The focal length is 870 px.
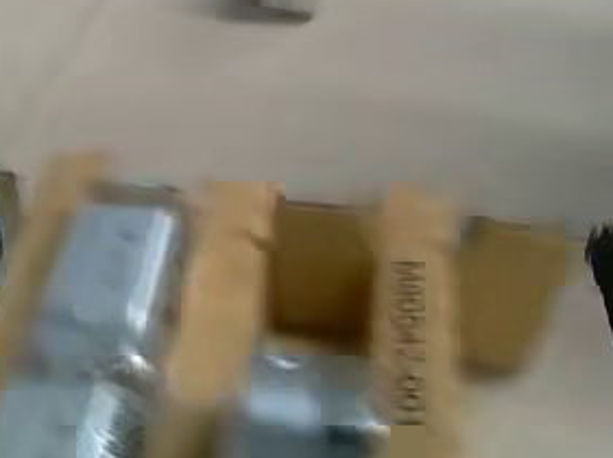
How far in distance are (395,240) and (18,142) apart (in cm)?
13.9

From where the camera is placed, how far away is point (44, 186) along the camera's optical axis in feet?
0.699

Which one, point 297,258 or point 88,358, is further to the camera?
point 297,258

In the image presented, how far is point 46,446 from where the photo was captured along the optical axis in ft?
0.502

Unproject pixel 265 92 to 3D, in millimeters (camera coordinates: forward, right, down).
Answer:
(302, -15, -48)

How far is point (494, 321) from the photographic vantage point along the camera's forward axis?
21.5 cm

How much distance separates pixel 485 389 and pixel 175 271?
0.286 feet

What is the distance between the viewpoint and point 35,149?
276mm

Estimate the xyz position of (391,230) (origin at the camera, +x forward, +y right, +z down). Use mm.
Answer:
(207, 20, 0)

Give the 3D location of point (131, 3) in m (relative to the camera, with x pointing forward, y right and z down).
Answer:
(0.335, -0.069, -0.090)

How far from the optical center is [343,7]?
13.33 inches

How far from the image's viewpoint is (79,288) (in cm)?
17.8

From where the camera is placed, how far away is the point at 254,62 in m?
0.313

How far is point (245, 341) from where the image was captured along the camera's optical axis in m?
0.187

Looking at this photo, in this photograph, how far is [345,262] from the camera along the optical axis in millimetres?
210

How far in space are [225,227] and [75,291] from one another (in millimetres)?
43

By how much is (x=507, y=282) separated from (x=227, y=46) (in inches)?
6.20

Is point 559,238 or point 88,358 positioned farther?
point 559,238

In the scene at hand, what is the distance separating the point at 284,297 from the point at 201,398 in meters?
0.047

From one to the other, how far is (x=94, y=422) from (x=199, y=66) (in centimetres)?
18.1
